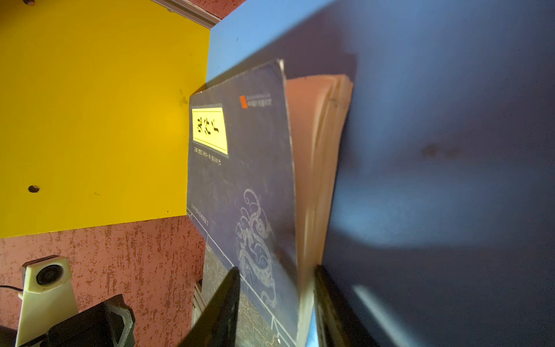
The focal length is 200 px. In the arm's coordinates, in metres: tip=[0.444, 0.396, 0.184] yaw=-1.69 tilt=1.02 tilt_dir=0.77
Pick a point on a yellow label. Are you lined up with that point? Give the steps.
Yellow label: at (209, 125)
Spot straight below the gripper: (281, 276)
Error right in the image: about -0.082 m
Error up in the image: about 0.091 m
Image right, in the arm's axes = (cos(yaw), sin(yaw)) = (cos(-1.69), sin(-1.69)) = (-0.119, -0.993)
Image up, in the arm's axes = (-sin(yaw), cos(yaw)) = (0.993, -0.119)
Move = error right * image right + error up * image up = -0.082 * (-0.119, -0.993) + 0.091 * (0.993, -0.119) = (0.100, 0.071) m
Goal = tip + move = (0.444, 0.396) + (0.100, 0.071) = (0.544, 0.467) m
Length of the move = sqrt(0.100^2 + 0.071^2) = 0.123 m
Lined up (within 0.02 m)? 0.123 >= 0.02, so no
